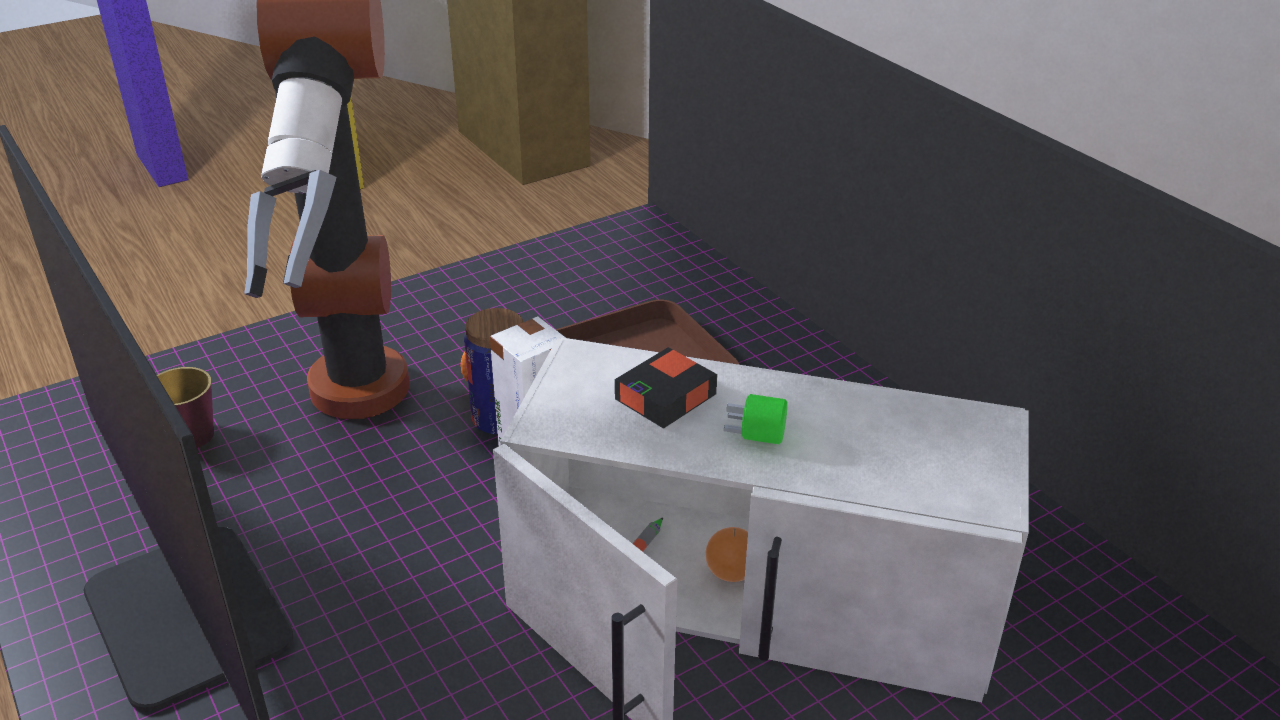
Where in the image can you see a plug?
(759, 418)

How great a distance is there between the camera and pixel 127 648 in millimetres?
1264

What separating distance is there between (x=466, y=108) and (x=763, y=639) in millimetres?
3422

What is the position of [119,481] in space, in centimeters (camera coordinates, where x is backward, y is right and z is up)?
(-149.1, -63.8, -14.9)

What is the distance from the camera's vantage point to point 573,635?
1.227 metres

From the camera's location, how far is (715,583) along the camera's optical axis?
134.6cm

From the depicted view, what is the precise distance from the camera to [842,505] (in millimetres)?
1132

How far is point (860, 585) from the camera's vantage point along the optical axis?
1.173m

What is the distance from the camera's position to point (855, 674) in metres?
1.245

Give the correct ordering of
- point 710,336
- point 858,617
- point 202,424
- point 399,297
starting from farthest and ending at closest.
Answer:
point 399,297 → point 710,336 → point 202,424 → point 858,617

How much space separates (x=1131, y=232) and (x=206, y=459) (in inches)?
43.82

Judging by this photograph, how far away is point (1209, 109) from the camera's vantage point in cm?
344.5

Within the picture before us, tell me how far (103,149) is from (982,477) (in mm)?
3974

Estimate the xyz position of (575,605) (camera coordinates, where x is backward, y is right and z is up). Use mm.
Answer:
(-1196, -63, -241)

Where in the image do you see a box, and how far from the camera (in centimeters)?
(665, 387), 123.3 centimeters

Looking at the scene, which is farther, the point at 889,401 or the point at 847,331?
the point at 847,331

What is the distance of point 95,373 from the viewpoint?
123.4 centimetres

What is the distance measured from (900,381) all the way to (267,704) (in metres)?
0.903
